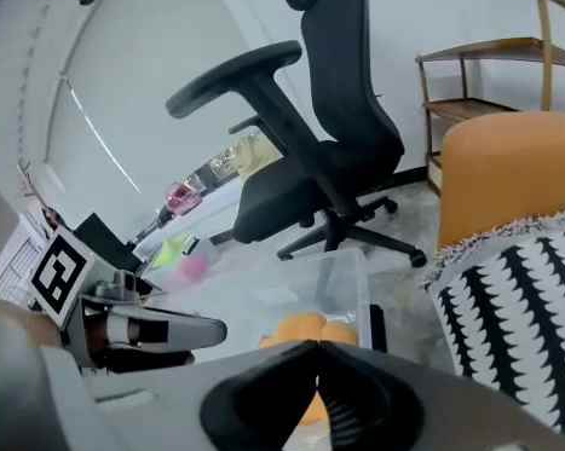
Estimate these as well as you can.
Is point 309,96 set back farther from the camera than point 294,350? Reply YES or NO.
YES.
Point 440,136 and point 255,151: which is further from the camera?
Point 255,151.
Kindly provide the distance between point 225,119 and point 190,146. No need to be exact.
15 in.
Checking: how far is point 190,146 from my camera right now? No need to be exact.
55 in.
need distance point 309,96 to point 255,151
No need to be exact.
18 in.
